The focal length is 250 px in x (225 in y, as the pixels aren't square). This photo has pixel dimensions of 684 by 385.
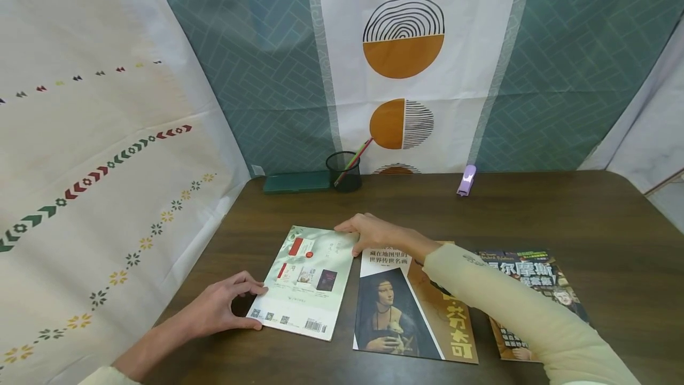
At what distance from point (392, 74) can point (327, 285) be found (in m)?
0.497

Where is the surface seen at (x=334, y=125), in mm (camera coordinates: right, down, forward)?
(-28, -186, 623)

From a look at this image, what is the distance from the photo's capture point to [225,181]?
0.716 meters

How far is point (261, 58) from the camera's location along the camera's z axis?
49.1 centimetres

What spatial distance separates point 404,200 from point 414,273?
0.226 metres

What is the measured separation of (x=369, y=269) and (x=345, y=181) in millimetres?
289

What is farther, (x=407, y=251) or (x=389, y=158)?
(x=389, y=158)

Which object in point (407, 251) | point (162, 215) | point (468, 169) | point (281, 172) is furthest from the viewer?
point (281, 172)

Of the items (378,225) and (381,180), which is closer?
(378,225)

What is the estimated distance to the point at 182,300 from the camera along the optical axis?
0.513 m

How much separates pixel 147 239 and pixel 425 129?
2.163ft

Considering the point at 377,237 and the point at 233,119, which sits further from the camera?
the point at 233,119

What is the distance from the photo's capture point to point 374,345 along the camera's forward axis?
1.350 ft

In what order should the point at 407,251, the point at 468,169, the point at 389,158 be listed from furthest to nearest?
1. the point at 389,158
2. the point at 468,169
3. the point at 407,251

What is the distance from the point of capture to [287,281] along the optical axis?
0.515 metres

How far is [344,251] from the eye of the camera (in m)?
0.548

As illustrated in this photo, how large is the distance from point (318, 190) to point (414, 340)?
44.8 centimetres

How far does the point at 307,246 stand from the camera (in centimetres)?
57.0

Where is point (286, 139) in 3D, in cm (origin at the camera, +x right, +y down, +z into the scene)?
(-15.9, -15.8, 67.2)

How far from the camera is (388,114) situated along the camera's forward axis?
0.593 metres

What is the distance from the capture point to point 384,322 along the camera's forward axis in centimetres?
43.5

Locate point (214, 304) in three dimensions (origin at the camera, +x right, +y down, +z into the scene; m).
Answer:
(-0.219, 0.206, 0.421)

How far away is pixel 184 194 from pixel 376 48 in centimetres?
56.8
